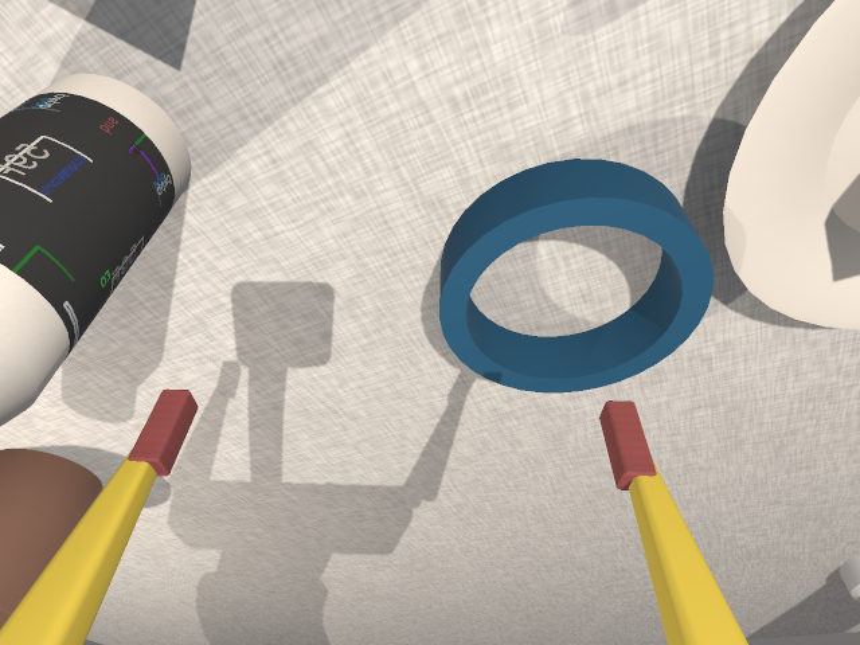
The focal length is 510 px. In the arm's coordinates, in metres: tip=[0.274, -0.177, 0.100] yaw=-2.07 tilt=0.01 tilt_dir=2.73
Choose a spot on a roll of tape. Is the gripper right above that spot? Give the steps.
Roll of tape: at (565, 206)
Where the gripper would land: (415, 203)
Error right in the picture ≈ 0.046 m
Error up in the picture ≈ 0.015 m
Picture right, in the arm's axes = (cos(yaw), sin(yaw)) = (cos(-2.07), sin(-2.07)) = (-0.479, -0.878)
Picture up, in the arm's axes = (-sin(yaw), cos(yaw)) = (0.878, -0.479)
Move = error right · picture right + error up · picture up = 0.046 · (-0.479, -0.878) + 0.015 · (0.878, -0.479) = (-0.009, -0.048) m
New position = tip + move = (0.274, -0.177) + (-0.009, -0.048) = (0.265, -0.225) m
Length of the move = √((-0.009)² + (-0.048)²) = 0.049 m
Lined up (within 0.02 m)? 0.049 ≥ 0.02, so no
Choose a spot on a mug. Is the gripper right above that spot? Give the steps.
Mug: at (36, 516)
Where the gripper would land: (415, 203)
Error right in the picture ≈ -0.225 m
Error up in the picture ≈ -0.192 m
Picture right, in the arm's axes = (cos(yaw), sin(yaw)) = (cos(-2.07), sin(-2.07)) = (-0.479, -0.878)
Picture up, in the arm's axes = (-sin(yaw), cos(yaw)) = (0.878, -0.479)
Move = error right · picture right + error up · picture up = -0.225 · (-0.479, -0.878) + (-0.192) · (0.878, -0.479) = (-0.061, 0.290) m
New position = tip + move = (0.274, -0.177) + (-0.061, 0.290) = (0.213, 0.113) m
Length of the move = √((-0.061)² + 0.290²) = 0.296 m
Lined up (within 0.02 m)? 0.296 ≥ 0.02, so no
